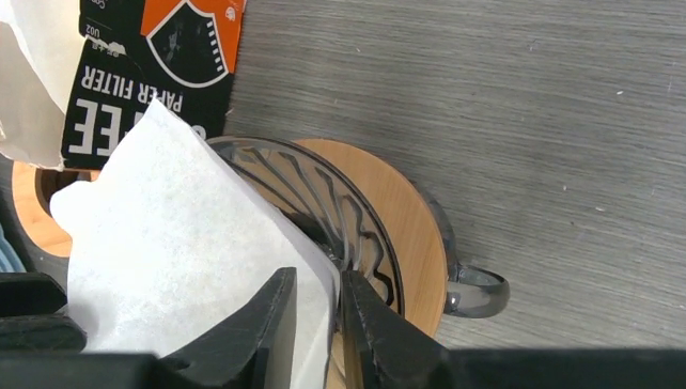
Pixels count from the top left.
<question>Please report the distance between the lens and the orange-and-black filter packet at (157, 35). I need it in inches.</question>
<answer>10</answer>
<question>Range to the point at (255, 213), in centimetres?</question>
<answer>14</answer>
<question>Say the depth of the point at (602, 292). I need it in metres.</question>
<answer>0.26</answer>
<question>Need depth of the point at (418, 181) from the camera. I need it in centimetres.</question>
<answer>29</answer>
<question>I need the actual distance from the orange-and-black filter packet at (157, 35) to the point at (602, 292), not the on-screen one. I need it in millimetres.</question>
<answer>291</answer>
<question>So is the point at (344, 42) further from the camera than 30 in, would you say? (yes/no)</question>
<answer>no</answer>
